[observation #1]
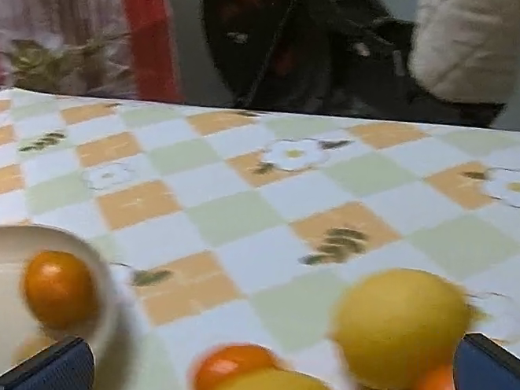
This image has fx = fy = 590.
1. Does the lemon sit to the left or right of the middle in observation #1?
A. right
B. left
A. right
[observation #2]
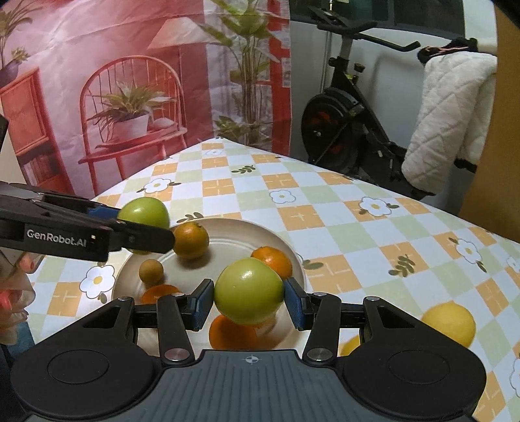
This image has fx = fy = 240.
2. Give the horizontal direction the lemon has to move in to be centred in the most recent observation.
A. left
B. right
A. left
